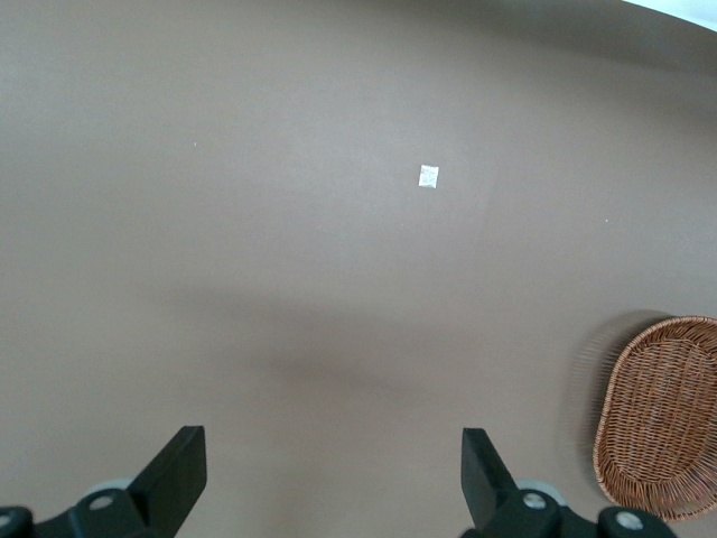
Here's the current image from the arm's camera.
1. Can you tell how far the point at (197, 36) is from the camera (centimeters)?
54.8
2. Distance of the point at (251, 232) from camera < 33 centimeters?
nope
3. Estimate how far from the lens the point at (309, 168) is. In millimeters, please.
576
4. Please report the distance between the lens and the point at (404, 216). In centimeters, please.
59.0
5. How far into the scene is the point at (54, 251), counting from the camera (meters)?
0.579
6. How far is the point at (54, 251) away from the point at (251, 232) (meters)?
0.265
